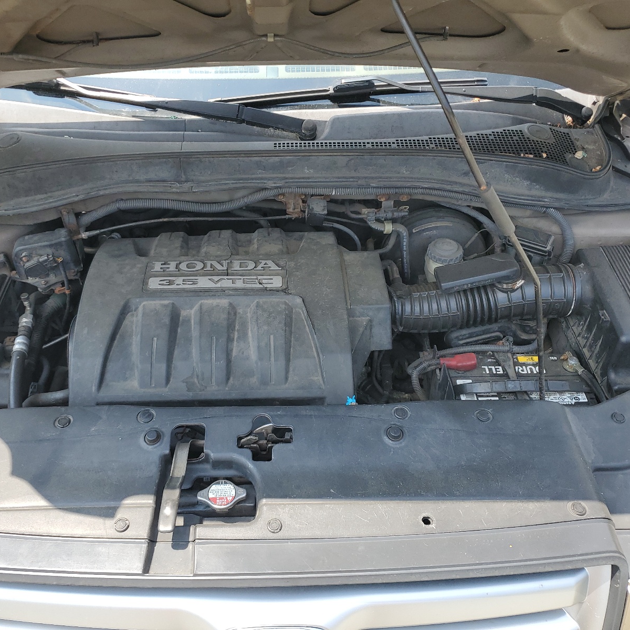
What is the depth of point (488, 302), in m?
1.13
